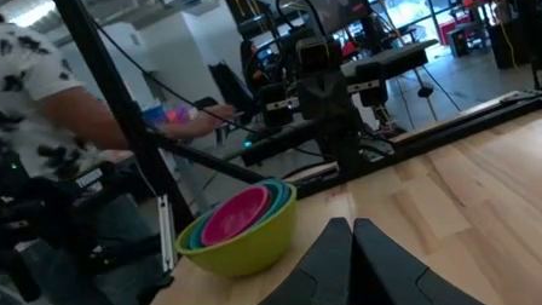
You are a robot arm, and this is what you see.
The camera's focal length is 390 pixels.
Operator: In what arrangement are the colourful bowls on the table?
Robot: Nested inside one another
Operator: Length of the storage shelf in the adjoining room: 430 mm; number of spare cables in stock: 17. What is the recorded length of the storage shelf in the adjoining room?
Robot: The recorded length of the storage shelf is 430 mm.
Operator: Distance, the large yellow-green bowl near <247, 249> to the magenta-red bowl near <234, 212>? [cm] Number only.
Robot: 10.0
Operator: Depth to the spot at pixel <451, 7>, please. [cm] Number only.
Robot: 444.0
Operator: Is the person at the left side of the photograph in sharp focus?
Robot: No, the person at the left appears blurred.
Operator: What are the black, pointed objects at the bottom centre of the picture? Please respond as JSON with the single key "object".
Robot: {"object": "gripper fingers"}
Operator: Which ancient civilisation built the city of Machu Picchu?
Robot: The Inca civilisation
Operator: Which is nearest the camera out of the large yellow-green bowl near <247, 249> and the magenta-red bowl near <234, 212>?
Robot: large yellow-green bowl
